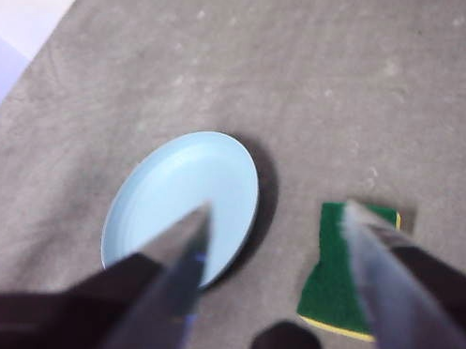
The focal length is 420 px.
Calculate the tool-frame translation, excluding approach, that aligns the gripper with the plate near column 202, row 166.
Shift 9.2 cm left and 15.0 cm down.
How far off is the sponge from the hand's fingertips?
roughly 23.4 cm
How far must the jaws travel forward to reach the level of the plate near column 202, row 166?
Roughly 34.3 cm ahead of the tips.
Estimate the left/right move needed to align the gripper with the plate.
9.2 cm left or so.
